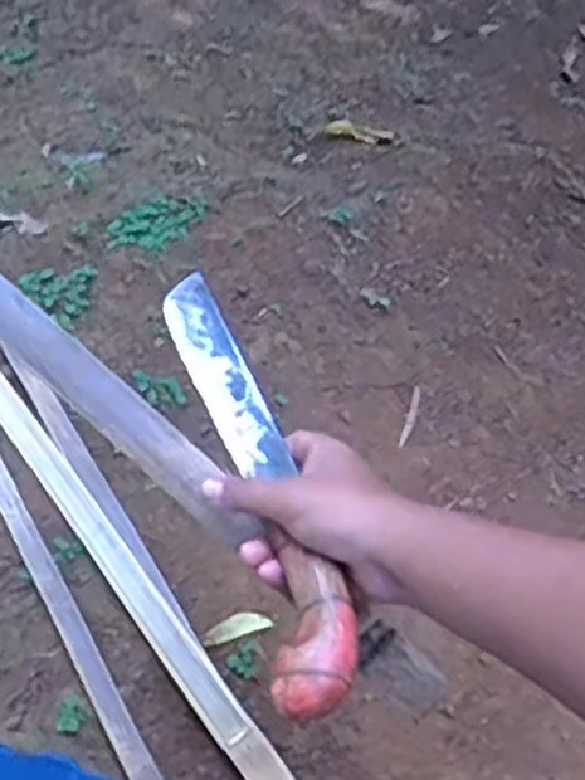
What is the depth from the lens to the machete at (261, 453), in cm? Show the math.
Edges: (197, 270), (326, 714)
Real size across the view ≈ 30.0 cm
Apparent size = √((326 − 197)² + (714 − 270)²) = 462 px
Focal length ≈ 1000 px
Distance = focal length × real size / apparent size = 1000 × 30.0 / 462 = 64.9 cm
